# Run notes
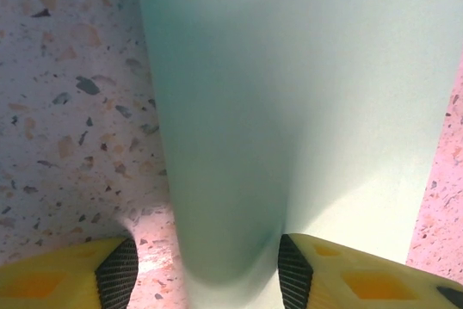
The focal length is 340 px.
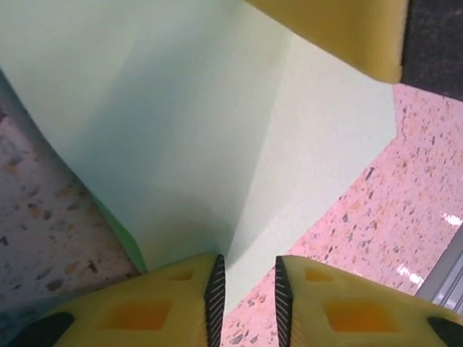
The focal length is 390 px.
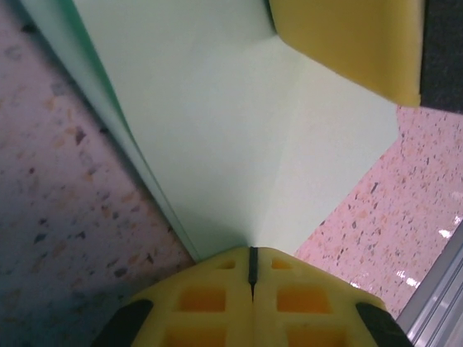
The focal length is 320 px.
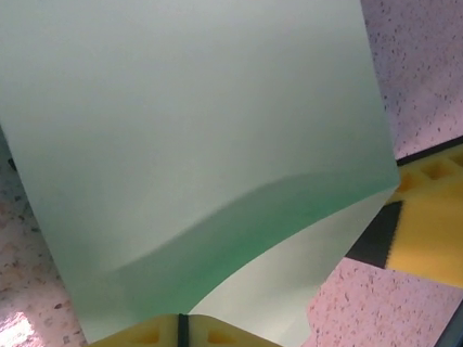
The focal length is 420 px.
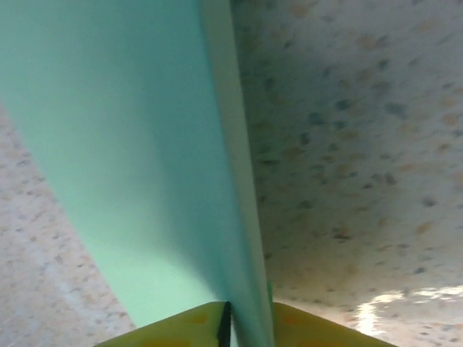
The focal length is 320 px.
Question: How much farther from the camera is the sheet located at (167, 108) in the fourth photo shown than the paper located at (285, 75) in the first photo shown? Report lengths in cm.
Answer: 2 centimeters

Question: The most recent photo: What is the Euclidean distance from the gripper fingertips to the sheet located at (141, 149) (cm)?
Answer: about 6 centimeters

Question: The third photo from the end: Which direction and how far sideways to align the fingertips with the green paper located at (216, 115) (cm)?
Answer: 1 centimeter left

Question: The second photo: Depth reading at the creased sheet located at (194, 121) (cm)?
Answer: about 8 centimeters

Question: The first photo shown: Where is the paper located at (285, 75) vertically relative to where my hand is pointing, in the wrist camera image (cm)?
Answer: 5 centimeters up

